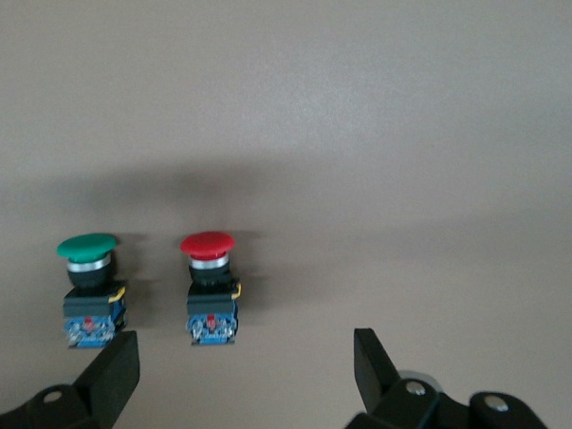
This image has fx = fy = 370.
Query: Suppose a toss meant for the green-capped button at column 88, row 248 hit the red button at column 206, row 246 instead. Did it go wide to the right or left of the target, as seen by the camera?
Result: right
Query: If the image were flipped left-to-right, on which side of the red button at column 206, row 246 would the green-capped button at column 88, row 248 be, right or left?
Result: right
